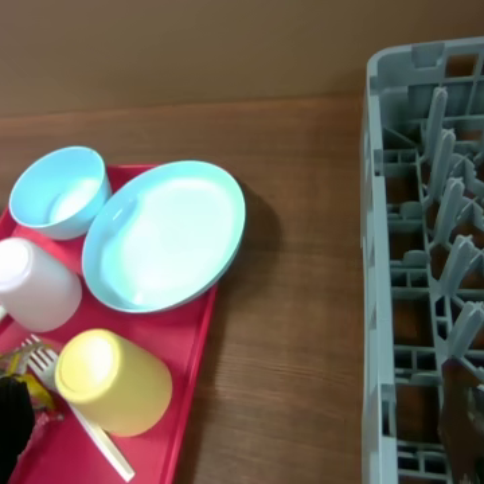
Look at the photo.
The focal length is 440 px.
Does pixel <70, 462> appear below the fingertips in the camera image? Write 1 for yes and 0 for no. 1.
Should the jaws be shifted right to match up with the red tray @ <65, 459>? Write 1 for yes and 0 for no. 0
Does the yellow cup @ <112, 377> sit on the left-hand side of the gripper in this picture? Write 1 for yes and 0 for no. 1
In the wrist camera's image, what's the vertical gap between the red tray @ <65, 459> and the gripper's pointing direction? Down by 25.2 cm.
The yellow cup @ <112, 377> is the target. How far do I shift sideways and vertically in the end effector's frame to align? Left by 8.7 cm, down by 14.7 cm.
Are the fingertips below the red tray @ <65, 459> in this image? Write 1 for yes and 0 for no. 0.
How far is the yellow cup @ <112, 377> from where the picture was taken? Around 31.2 cm.
